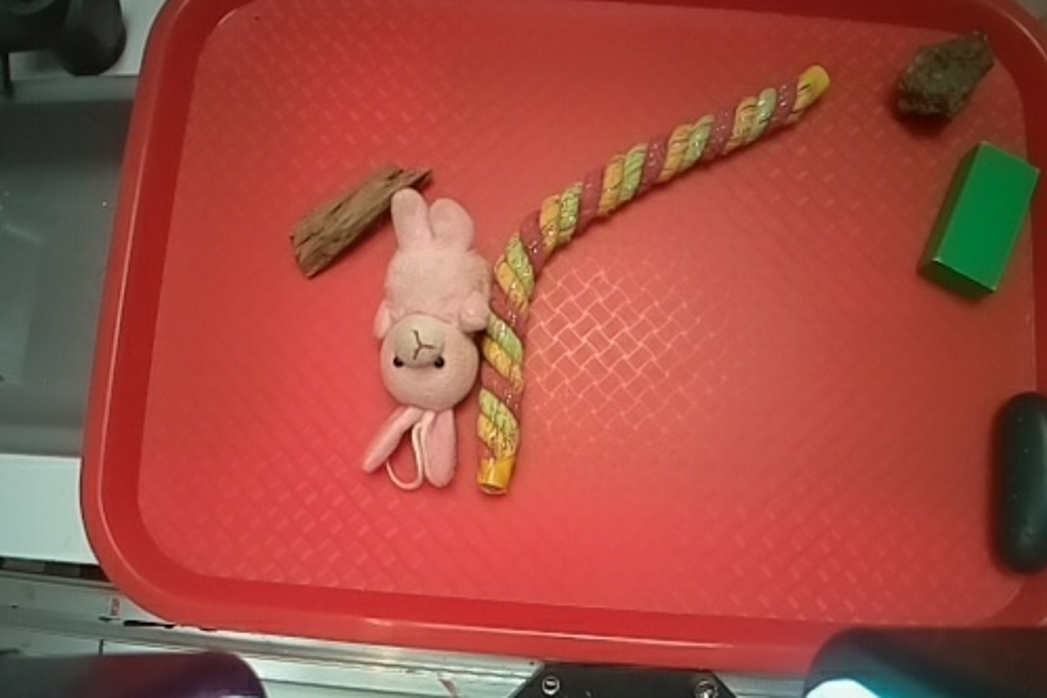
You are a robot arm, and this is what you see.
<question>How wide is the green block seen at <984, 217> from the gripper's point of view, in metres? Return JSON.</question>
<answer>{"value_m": 0.035}</answer>
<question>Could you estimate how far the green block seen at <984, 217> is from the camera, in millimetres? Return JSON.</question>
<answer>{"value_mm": 277}</answer>
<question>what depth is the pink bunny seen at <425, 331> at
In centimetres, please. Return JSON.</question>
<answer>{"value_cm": 25.7}</answer>
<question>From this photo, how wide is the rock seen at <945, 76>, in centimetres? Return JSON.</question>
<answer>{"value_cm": 2.9}</answer>
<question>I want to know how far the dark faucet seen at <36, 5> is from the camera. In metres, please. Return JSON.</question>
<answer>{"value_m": 0.274}</answer>
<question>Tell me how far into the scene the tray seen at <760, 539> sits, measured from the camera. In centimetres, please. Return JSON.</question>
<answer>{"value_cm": 27.8}</answer>
